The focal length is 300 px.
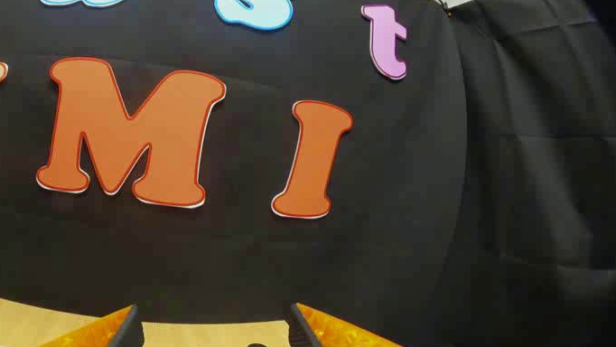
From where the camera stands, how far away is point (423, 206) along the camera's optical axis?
3.012 ft

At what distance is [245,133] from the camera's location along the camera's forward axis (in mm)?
595

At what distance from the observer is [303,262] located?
0.757 metres

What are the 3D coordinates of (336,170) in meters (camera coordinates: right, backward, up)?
(0.074, -0.737, 0.009)

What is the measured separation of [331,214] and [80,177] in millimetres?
605

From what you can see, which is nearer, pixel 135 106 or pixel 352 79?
pixel 135 106

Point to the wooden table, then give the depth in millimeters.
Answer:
[211, 344], 575 millimeters

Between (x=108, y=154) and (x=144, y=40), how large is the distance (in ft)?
0.901

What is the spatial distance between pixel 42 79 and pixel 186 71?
0.989ft

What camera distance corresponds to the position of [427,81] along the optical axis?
2.874ft

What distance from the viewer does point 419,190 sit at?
2.960 feet

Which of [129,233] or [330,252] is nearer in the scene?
[129,233]

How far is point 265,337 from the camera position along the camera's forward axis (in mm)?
678

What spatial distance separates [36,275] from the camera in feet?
1.316

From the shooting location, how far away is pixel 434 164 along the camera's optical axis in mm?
934

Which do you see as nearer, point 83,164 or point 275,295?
point 83,164

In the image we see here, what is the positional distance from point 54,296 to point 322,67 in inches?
36.23

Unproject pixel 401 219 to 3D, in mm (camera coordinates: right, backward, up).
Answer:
(305, -882, -155)
